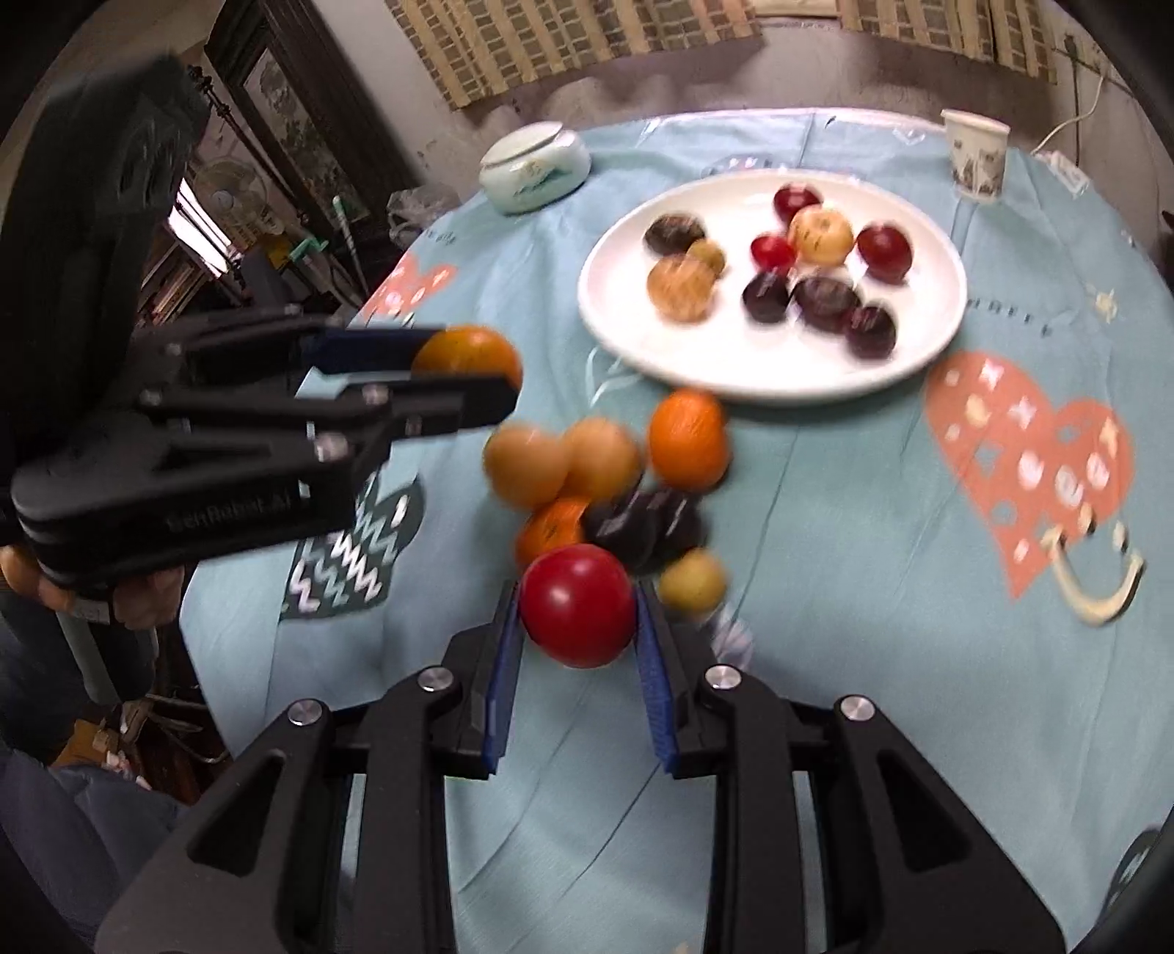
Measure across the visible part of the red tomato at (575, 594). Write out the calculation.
Actual size ≈ 3.2 cm
Endpoints: (569, 545), (584, 669)
Size in pixels = √((584 − 569)² + (669 − 545)²) = 125 px
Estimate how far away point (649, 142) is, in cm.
46.9
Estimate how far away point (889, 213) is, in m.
0.226
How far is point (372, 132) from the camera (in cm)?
108.9
